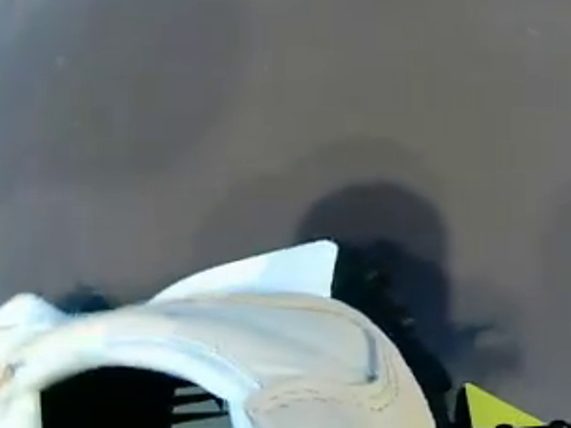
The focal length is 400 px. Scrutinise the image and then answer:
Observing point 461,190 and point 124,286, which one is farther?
point 124,286

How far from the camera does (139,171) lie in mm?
198

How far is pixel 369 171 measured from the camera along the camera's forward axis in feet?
0.56

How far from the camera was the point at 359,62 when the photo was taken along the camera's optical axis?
6.83 inches

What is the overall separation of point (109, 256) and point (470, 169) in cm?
19.0

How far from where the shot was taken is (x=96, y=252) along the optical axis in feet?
0.67

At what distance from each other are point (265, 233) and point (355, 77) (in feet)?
0.27

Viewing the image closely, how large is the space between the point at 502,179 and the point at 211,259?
0.14 metres

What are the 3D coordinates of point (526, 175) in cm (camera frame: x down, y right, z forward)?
(-2.0, 10.9, 15.6)

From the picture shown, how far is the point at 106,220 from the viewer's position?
8.01 inches

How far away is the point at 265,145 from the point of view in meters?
0.18

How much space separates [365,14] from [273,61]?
0.05 meters

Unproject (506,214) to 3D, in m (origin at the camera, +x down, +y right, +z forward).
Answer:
(0.000, 0.099, 0.158)

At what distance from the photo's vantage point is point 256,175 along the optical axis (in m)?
0.18

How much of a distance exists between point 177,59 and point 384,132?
0.12 metres

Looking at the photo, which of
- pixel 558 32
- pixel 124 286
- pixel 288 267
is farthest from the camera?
pixel 124 286

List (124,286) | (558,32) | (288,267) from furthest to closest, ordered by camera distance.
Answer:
1. (124,286)
2. (558,32)
3. (288,267)

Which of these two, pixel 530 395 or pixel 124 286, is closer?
pixel 530 395

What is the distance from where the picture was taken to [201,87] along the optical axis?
0.19 m

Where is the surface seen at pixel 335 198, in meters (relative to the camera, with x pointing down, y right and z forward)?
(-0.007, 0.022, 0.176)

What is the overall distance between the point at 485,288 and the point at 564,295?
4.2 centimetres

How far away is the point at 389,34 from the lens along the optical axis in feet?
0.56

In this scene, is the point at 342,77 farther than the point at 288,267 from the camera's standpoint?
Yes
